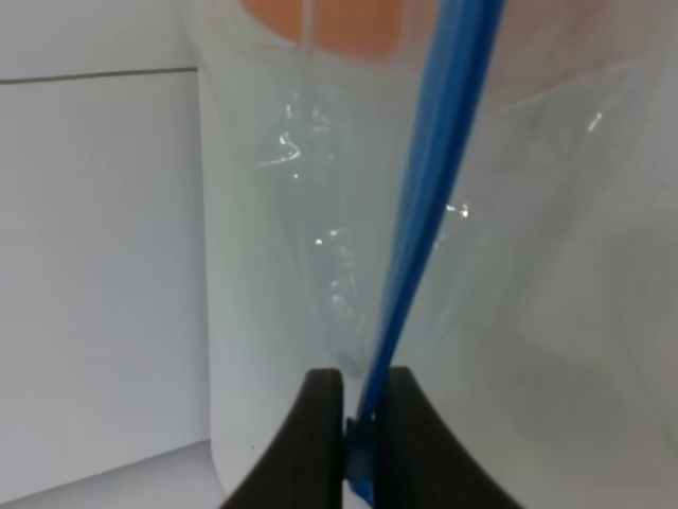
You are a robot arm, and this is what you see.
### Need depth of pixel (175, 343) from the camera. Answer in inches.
Roughly 24.2 inches from the viewpoint.

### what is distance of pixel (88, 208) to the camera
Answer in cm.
51.0 centimeters, roughly.

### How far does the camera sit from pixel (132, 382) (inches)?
24.6 inches or so.

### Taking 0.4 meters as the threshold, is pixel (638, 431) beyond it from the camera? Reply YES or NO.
NO

